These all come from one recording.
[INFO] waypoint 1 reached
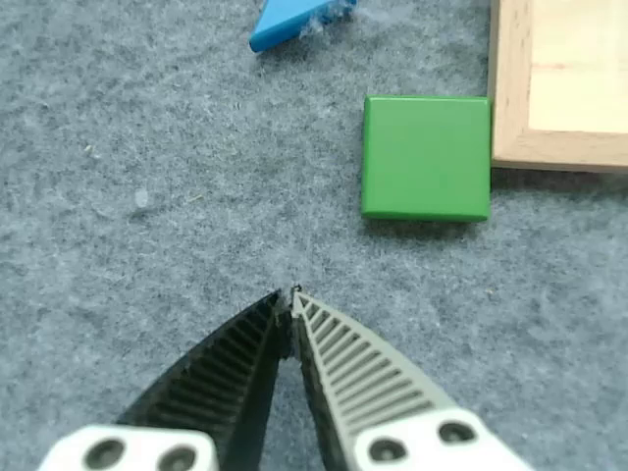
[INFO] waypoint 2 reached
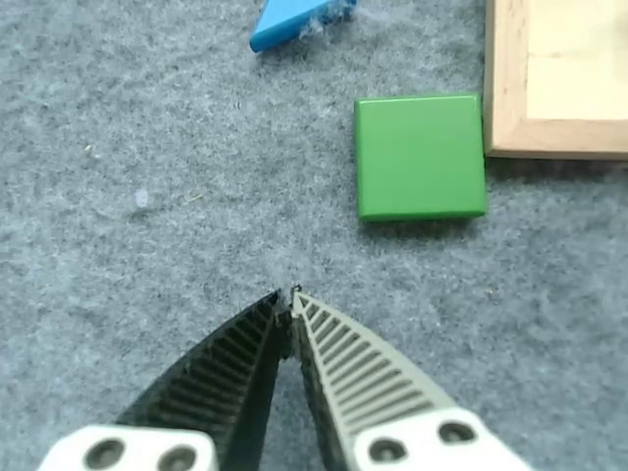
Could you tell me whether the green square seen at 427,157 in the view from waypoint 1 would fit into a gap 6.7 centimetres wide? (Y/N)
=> Y
